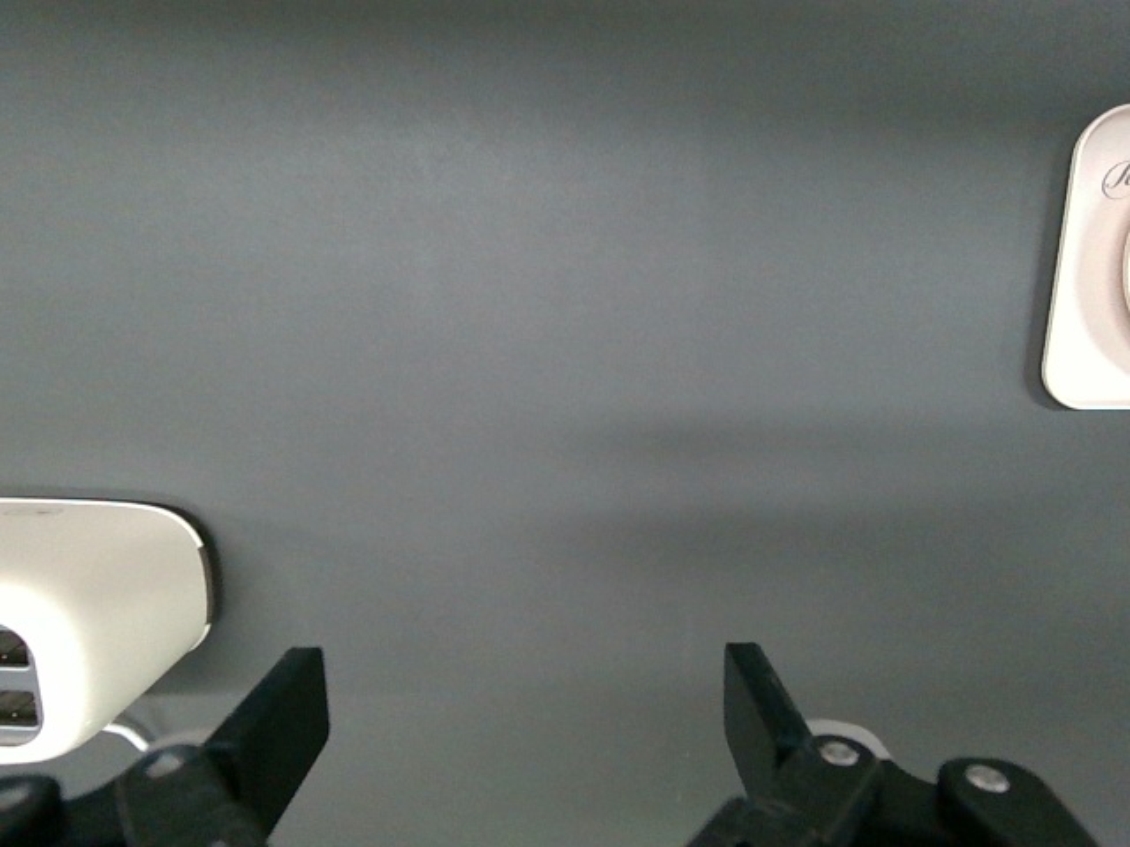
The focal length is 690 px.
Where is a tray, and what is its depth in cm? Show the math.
Pixel: (1095, 265)
Endpoints: (1085, 131), (1085, 408)
Apparent span = 408 − 131 = 277 px
Actual span ≈ 20.7 cm
Distance = focal length × actual span ÷ apparent span = 690 × 20.7 ÷ 277 = 51.6 cm
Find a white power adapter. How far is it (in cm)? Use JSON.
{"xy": [89, 592], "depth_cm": 44.5}
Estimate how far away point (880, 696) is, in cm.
59.4
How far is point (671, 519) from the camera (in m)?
0.56
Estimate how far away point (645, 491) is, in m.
0.56
